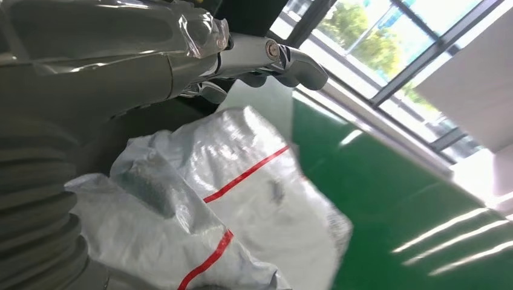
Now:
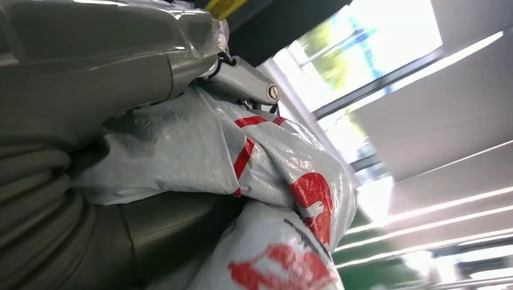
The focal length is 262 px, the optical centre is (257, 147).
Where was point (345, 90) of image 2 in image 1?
[399, 66]
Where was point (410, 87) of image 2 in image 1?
[482, 37]
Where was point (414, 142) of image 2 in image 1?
[509, 100]
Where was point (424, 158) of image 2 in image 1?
out of view
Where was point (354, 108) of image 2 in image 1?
[415, 84]
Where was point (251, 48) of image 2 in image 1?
[255, 4]
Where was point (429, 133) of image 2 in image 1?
out of view
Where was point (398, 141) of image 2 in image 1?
[485, 104]
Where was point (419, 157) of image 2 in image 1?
out of view
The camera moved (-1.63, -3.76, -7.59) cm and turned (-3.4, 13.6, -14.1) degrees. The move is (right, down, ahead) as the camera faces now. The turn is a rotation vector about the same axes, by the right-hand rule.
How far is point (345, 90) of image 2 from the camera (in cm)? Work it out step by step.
In image 1: (399, 66)
Lens distortion: small
With the camera's turn undone = (399, 66) rotated by (3.4, -13.6, 14.1) degrees = (344, 85)
Parallax in y = 85 − 90 = -5 px, too small to triangulate
Estimated depth ≈ 308.8 cm
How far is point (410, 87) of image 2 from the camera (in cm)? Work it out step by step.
In image 1: (482, 37)
Lens distortion: small
With the camera's turn undone = (482, 37) rotated by (3.4, -13.6, 14.1) degrees = (412, 81)
Parallax in y = 81 − 87 = -6 px, too small to triangulate
Estimated depth ≈ 273.5 cm
